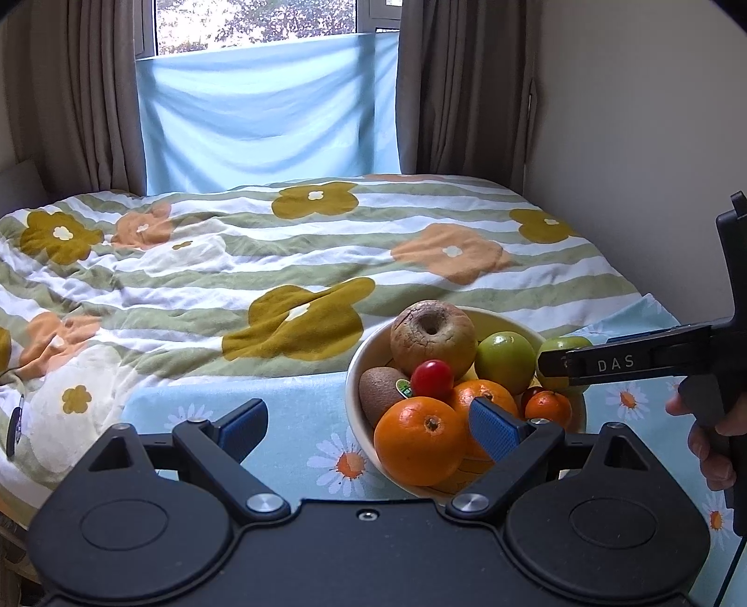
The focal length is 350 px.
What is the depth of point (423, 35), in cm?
95.4
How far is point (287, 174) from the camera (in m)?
1.365
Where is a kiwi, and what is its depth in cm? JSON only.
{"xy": [377, 391], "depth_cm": 25.1}
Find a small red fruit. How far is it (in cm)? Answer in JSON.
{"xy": [432, 378], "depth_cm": 23.3}
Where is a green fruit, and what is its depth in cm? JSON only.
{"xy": [504, 359], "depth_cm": 26.0}
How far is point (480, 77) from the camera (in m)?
1.061
